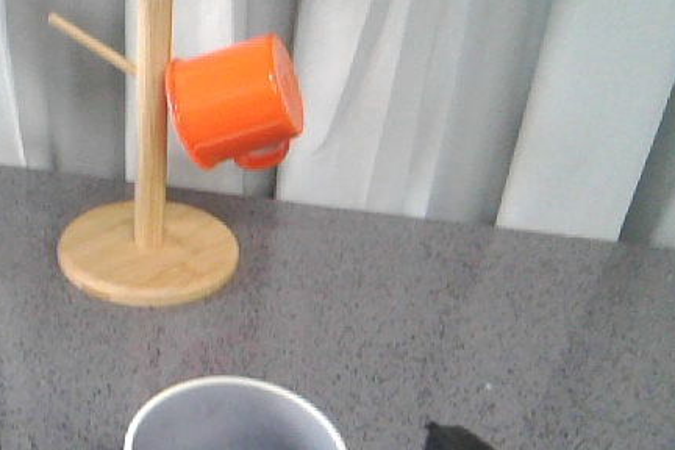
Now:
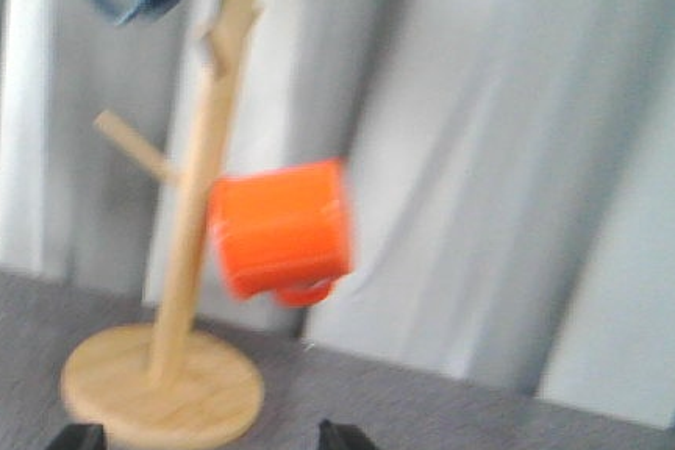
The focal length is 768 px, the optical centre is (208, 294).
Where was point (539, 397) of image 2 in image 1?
[496, 225]
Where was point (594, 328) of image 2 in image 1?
[538, 155]
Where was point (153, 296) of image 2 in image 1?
[132, 174]
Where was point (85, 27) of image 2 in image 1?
out of view
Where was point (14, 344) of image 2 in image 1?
[11, 231]
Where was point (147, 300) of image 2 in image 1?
[128, 179]
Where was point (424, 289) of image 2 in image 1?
[380, 138]
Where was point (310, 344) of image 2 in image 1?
[282, 201]
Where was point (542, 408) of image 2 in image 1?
[498, 234]
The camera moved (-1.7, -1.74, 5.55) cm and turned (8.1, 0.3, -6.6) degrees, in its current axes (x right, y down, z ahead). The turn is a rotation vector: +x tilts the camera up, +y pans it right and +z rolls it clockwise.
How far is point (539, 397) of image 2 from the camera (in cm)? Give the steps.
In image 1: (496, 225)
Lens distortion: small
Without the rotation = (496, 225) rotated by (-8.1, -0.3, 6.6) degrees = (491, 367)
Shift in x = 491 − 539 = -48 px
Pixels from centre = 491 − 208 = 283 px
Depth = (focal length × move right − pixels from centre × move ahead) ÷ shift = (768 × (-1.7) − 283 × 5.55) ÷ (-48) = (-1305.6 − 1570.65) ÷ (-48) = -2876.25 ÷ (-48) = 59.9 cm
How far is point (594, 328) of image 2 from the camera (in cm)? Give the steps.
In image 1: (538, 155)
Lens distortion: small
Without the rotation = (538, 155) rotated by (-8.1, -0.3, 6.6) degrees = (537, 303)
Shift in x = 537 − 594 = -57 px
Pixels from centre = 537 − 208 = 329 px
Depth = (focal length × move right − pixels from centre × move ahead) ÷ shift = (768 × (-1.7) − 329 × 5.55) ÷ (-57) = (-1305.6 − 1825.95) ÷ (-57) = -3131.55 ÷ (-57) = 54.9 cm
